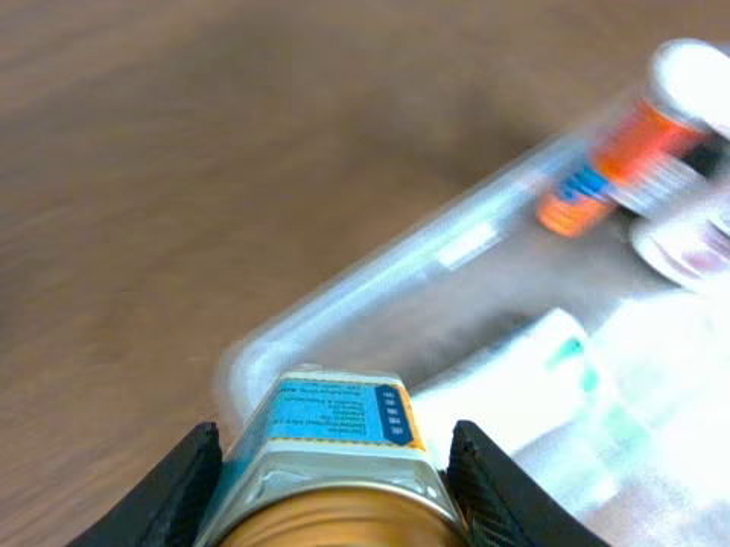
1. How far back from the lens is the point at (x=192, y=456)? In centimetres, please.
7.7 centimetres.
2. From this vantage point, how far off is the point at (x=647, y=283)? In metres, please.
0.338 metres.
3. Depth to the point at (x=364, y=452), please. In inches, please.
3.0 inches.
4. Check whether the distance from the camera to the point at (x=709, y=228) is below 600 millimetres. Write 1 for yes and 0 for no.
1
